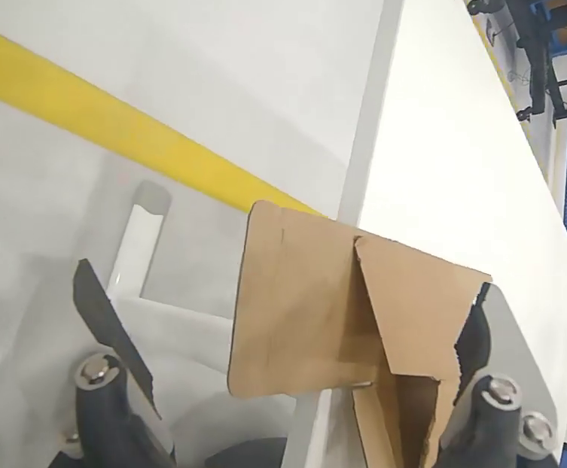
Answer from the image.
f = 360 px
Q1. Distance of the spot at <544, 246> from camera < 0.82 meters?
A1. yep

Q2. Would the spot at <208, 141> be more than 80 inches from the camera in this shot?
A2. nope

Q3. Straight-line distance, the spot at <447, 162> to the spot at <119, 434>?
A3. roughly 253 millimeters

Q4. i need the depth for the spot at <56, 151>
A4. The depth is 629 millimeters.

